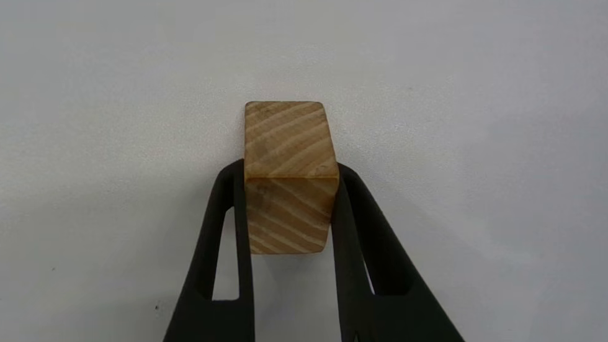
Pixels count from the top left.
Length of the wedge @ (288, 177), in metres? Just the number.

0.047

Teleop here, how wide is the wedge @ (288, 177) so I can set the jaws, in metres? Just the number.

0.024

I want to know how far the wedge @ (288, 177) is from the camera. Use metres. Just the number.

0.101

